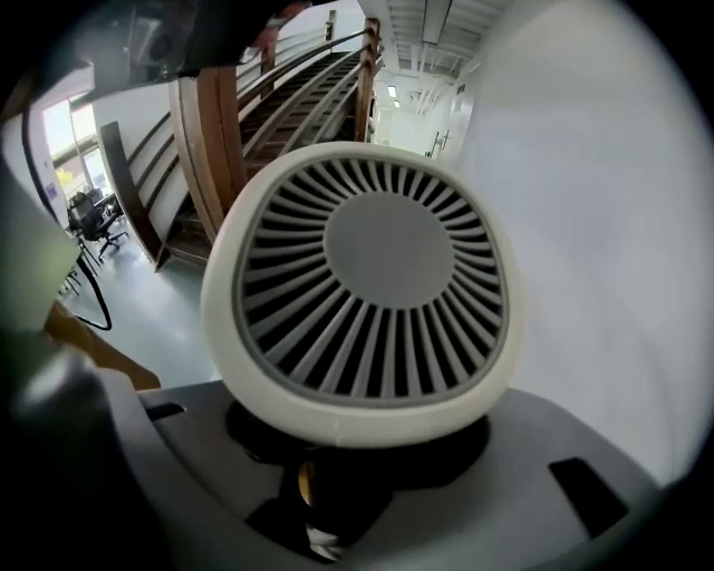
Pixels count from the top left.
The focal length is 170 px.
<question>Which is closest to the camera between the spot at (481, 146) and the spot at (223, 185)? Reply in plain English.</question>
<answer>I'd say the spot at (223, 185).</answer>
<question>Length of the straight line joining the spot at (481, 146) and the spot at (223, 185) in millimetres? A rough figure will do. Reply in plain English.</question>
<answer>Estimated: 1816 mm.</answer>
